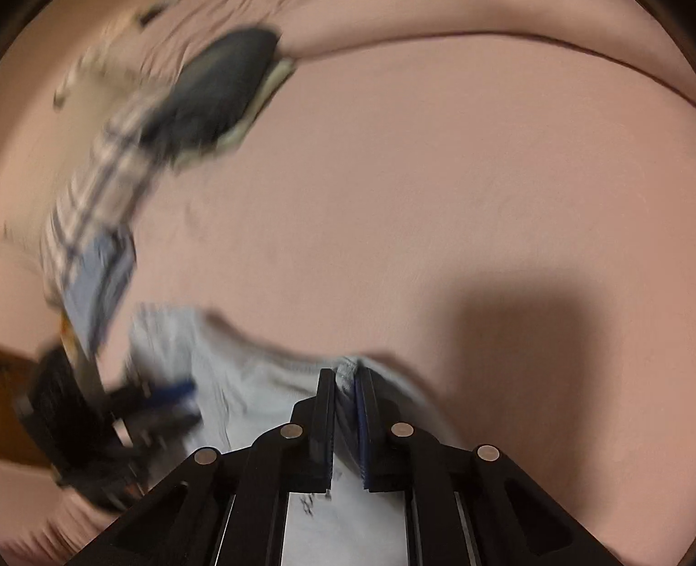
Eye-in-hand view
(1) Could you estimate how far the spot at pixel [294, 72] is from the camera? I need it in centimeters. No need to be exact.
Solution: 33 cm
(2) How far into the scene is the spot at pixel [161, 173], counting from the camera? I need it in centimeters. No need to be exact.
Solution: 48 cm
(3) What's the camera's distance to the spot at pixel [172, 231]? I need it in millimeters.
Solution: 316 mm
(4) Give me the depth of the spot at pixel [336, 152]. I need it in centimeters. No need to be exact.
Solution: 21 cm
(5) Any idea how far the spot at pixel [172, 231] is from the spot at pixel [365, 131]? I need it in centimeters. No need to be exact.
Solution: 27 cm
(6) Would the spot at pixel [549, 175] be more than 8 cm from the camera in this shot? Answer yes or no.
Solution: yes
